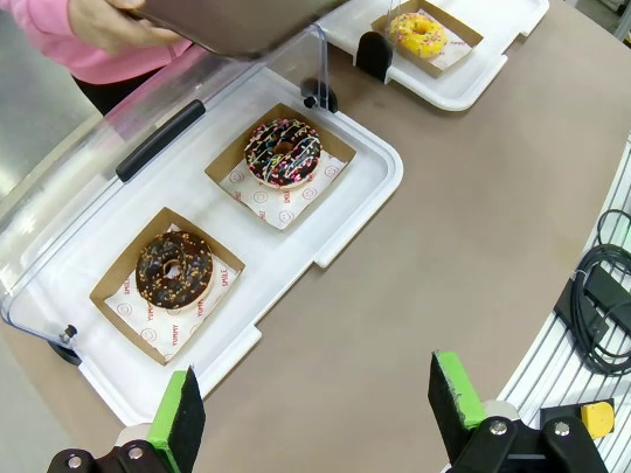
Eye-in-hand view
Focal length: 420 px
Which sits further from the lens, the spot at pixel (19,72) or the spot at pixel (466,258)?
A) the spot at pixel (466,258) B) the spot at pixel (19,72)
B
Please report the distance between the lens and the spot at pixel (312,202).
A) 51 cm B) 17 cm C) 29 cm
A
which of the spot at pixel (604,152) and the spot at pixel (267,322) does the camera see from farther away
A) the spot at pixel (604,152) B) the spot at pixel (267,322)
A
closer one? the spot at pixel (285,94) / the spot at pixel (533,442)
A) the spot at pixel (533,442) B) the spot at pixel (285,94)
A
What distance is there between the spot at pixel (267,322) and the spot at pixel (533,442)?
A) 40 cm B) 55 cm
A
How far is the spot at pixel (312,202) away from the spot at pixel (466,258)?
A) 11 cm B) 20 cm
B
